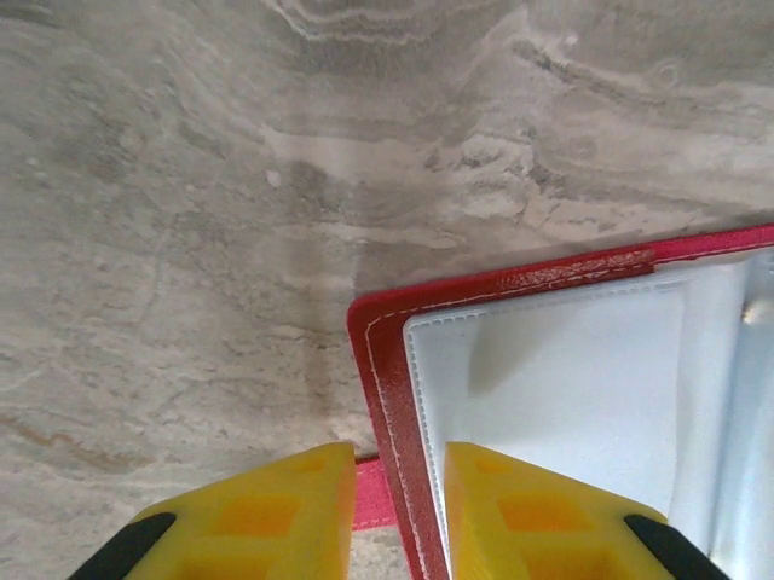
In the gripper frame, what is the left/right and up/down move toward the red bifold card holder at (613, 369)? [cm]
Answer:
Right: 4.3 centimetres and up: 1.7 centimetres.
How far forward until the jaws are level with the red bifold card holder at (613, 369)? [cm]
Answer:
1.0 centimetres.
